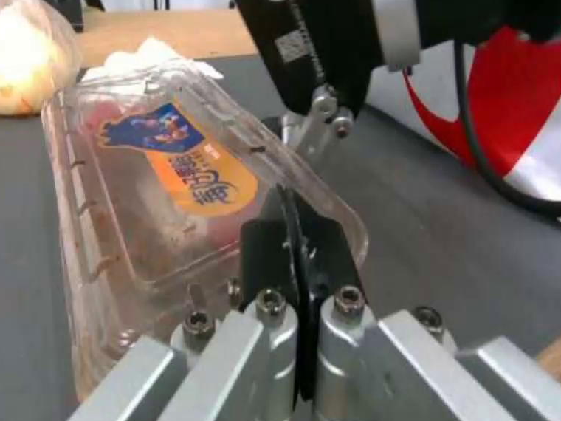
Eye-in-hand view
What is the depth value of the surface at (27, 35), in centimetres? about 27.2 centimetres
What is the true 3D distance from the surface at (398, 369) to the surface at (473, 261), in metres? about 0.162 metres
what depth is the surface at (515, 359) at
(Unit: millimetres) about 80 millimetres
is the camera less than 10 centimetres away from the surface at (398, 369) yep
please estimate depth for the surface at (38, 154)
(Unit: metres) about 0.241 metres
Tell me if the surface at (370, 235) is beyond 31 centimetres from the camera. nope
